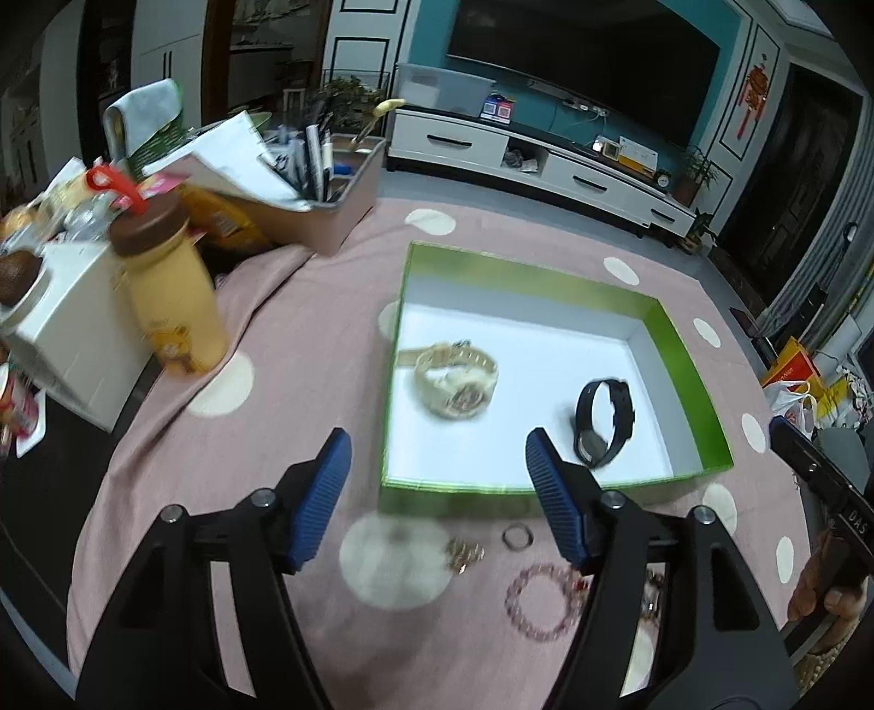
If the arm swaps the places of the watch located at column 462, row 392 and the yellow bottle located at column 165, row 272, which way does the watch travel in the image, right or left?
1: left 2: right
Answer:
1
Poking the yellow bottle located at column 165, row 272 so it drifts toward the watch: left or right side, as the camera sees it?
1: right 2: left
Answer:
2
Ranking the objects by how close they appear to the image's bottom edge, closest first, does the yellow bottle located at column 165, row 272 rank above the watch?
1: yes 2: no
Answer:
2
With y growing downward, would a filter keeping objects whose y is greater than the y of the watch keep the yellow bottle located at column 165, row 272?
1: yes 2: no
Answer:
2
